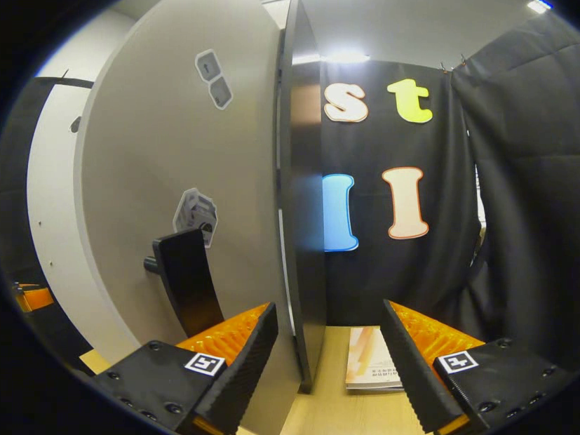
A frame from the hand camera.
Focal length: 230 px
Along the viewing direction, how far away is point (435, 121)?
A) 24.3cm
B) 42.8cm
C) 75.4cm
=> C) 75.4cm
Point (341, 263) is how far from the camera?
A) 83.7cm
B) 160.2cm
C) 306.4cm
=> A) 83.7cm
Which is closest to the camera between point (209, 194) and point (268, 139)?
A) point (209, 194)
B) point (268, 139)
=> A) point (209, 194)
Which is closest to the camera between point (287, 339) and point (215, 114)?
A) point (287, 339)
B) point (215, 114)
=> B) point (215, 114)
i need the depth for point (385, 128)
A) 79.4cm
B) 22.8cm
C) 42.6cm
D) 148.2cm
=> A) 79.4cm
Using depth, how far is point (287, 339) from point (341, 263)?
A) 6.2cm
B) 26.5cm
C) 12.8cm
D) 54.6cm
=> D) 54.6cm
